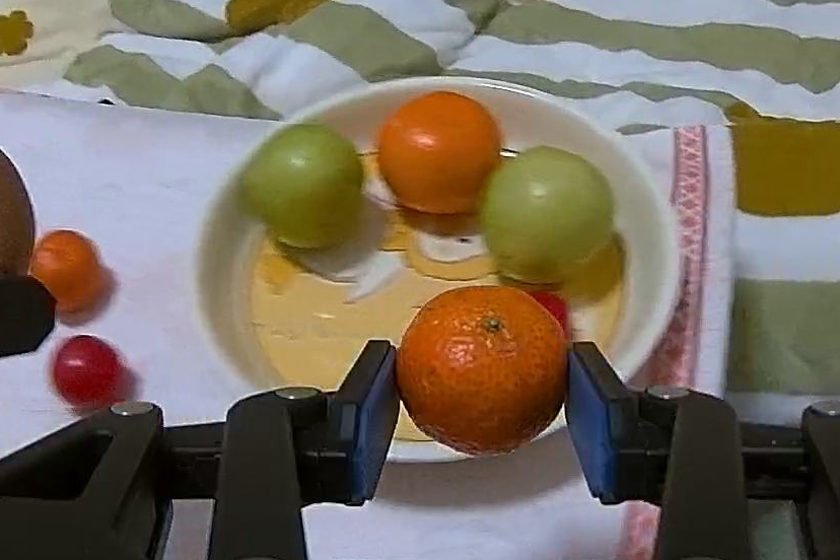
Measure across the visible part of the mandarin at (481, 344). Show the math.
Physical size ≈ 3.1 cm
Opposite edges: (481, 285), (481, 453)
Size in pixels = 453 - 285 = 168 px
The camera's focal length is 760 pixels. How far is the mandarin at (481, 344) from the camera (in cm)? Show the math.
Depth = focal length * physical size / size in pixels = 760 * 3.1 / 168 = 14.0 cm
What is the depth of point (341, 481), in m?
0.096
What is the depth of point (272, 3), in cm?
81.1
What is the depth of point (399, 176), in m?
0.327
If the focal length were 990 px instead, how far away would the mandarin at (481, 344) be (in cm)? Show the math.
Depth = focal length * physical size / size in pixels = 990 * 3.1 / 168 = 18.3 cm
